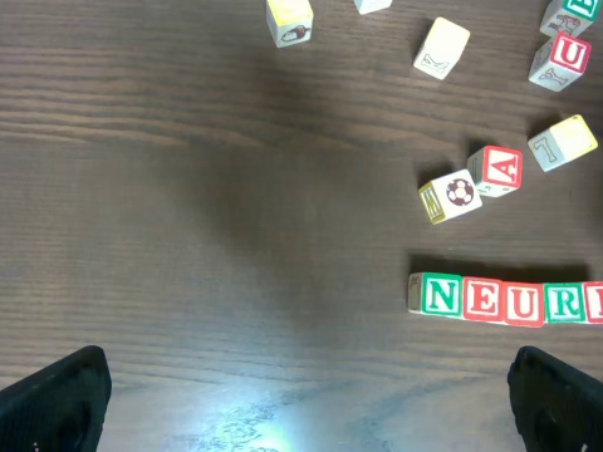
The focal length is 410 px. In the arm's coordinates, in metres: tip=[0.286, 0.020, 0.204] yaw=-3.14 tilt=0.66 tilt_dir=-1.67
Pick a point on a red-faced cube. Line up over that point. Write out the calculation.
Red-faced cube: pixel (496, 162)
Going straight down, the gripper lands at: (280, 327)
Offset right in the image ≈ 0.158 m
Offset up in the image ≈ 0.123 m
Image right, in the arm's axes = (cos(yaw), sin(yaw)) = (cos(-3.14), sin(-3.14)) = (-1.000, -0.002)
Image up, in the arm's axes = (-sin(yaw), cos(yaw)) = (0.002, -1.000)
Move = offset right × image right + offset up × image up = 0.158 × (-1.000, -0.002) + 0.123 × (0.002, -1.000) = (-0.158, -0.123) m
Target = tip + move = (0.286, 0.020) + (-0.158, -0.123) = (0.128, -0.103) m
Length of the move = √((-0.158)² + (-0.123)²) = 0.200 m
Lined up to begin with (within 0.02 m)? 0.200 ≥ 0.02, so no
